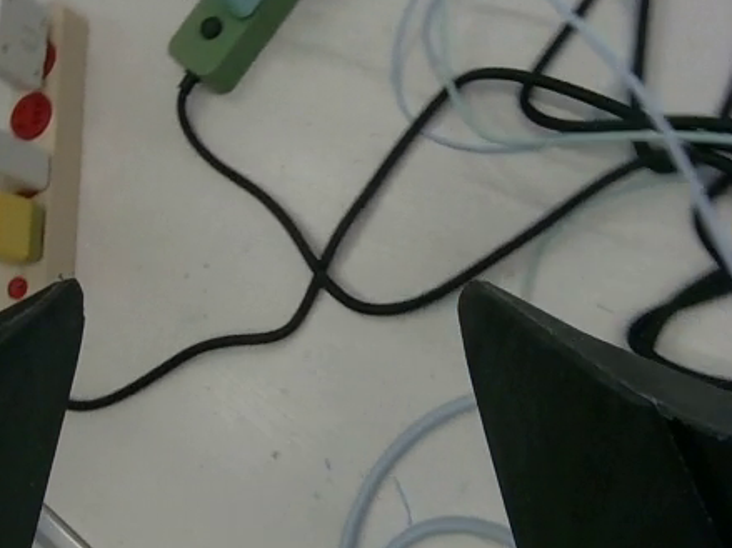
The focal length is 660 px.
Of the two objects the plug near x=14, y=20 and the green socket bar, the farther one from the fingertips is the plug.
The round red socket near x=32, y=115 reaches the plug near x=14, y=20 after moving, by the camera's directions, 2 millimetres left, 59 millimetres up and 29 millimetres back.
